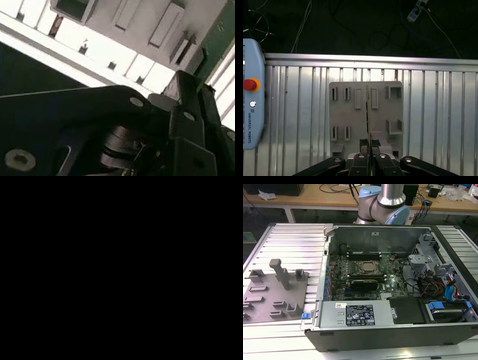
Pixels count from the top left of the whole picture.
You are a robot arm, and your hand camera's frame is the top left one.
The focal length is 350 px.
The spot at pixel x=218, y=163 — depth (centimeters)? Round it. Roughly 11 centimeters.
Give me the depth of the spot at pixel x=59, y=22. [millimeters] 430 millimeters, roughly.
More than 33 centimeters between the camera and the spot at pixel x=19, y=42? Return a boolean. true
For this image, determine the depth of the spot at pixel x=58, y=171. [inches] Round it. Around 4 inches.
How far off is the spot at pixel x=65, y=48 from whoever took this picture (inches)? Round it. It's 17 inches away.
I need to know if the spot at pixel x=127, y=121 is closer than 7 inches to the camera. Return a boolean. true
